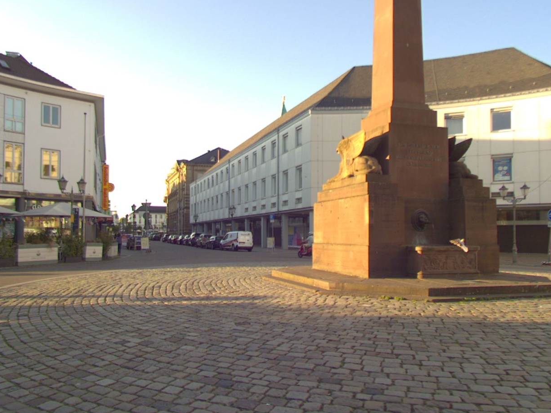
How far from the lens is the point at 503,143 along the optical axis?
35.2 metres

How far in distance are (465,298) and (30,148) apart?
2900cm

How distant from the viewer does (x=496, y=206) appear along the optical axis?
37.5 ft

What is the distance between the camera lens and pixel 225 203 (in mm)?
64585

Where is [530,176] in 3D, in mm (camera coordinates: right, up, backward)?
(18340, 2071, -34299)

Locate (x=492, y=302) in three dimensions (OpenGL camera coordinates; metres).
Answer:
(3.87, -1.69, -8.43)

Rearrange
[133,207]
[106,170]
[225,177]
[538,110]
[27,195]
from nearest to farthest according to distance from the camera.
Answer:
[27,195] < [538,110] < [133,207] < [106,170] < [225,177]

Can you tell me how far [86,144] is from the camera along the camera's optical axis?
31582 mm

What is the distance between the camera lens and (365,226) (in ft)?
34.1

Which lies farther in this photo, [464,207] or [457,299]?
[464,207]

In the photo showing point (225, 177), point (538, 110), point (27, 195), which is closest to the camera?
point (27, 195)

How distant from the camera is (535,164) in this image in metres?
34.2

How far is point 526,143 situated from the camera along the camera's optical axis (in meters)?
34.6

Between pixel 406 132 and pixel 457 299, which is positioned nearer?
pixel 457 299

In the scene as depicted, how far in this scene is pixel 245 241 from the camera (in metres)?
40.2

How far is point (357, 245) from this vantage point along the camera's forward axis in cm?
1070

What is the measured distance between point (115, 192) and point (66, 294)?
49.2 meters

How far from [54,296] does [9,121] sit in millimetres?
22777

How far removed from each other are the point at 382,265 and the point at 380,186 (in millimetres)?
1737

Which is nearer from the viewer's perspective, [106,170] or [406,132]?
[406,132]

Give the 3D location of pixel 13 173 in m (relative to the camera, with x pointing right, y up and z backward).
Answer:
(-17.02, 2.13, -28.06)

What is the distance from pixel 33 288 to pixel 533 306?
11.8 meters

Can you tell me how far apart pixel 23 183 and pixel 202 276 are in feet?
66.3
